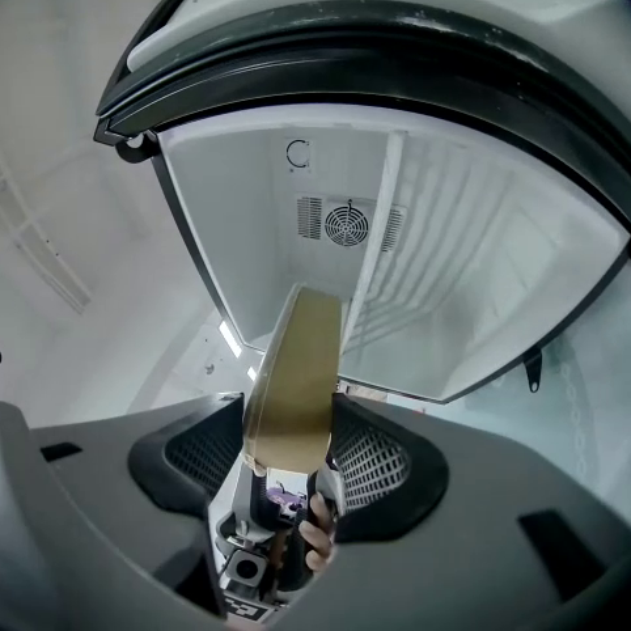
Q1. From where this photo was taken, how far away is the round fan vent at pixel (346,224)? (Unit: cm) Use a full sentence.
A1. The distance between the lens and the round fan vent at pixel (346,224) is 33.6 centimetres.

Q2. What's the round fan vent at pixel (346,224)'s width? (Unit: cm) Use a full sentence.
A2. The width of the round fan vent at pixel (346,224) is 7.6 centimetres.

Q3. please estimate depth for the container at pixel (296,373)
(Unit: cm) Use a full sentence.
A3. The container at pixel (296,373) is at a depth of 11.0 centimetres.

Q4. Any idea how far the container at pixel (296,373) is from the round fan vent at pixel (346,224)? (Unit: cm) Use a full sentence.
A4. The distance separating the container at pixel (296,373) and the round fan vent at pixel (346,224) is roughly 30.3 centimetres.

